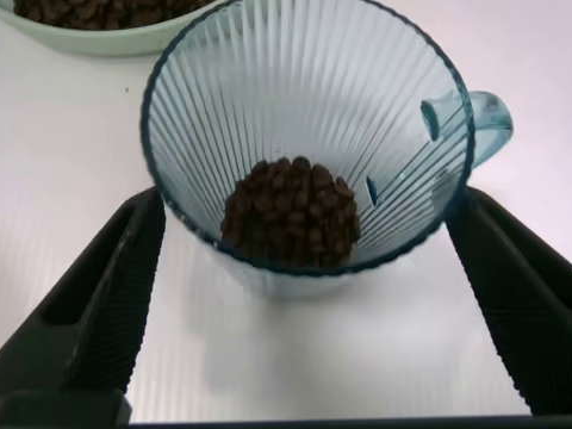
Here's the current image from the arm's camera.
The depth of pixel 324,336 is 18.3 centimetres.
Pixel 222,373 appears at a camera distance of 17.5 centimetres.
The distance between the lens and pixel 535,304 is 8.1 centimetres.
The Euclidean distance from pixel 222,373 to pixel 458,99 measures 14.6 centimetres.
